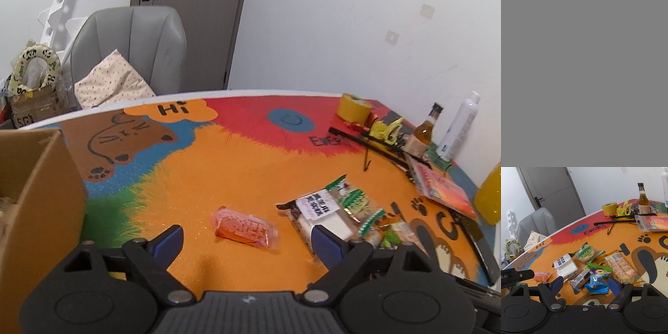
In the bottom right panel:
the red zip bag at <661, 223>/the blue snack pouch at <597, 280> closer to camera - The blue snack pouch.
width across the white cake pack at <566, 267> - 0.051 metres.
